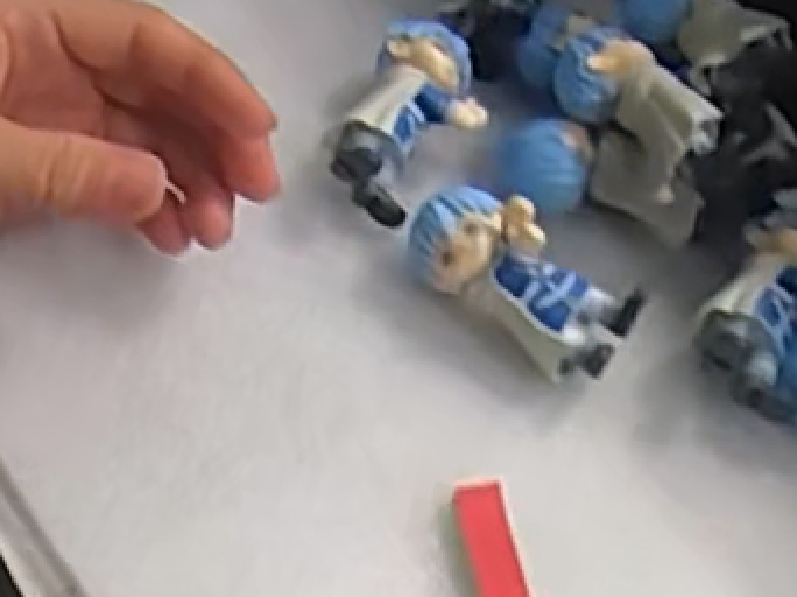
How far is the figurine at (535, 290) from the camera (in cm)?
37.3
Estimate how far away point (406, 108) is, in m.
0.393
